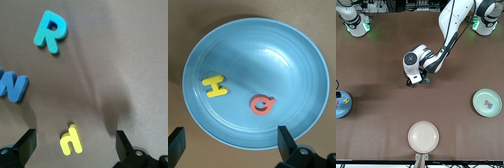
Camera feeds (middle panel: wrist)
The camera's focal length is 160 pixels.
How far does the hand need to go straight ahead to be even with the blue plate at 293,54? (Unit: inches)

2.2

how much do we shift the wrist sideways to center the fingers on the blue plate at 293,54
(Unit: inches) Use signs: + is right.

3.2

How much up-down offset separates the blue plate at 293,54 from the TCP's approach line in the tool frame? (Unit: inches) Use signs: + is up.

3.0

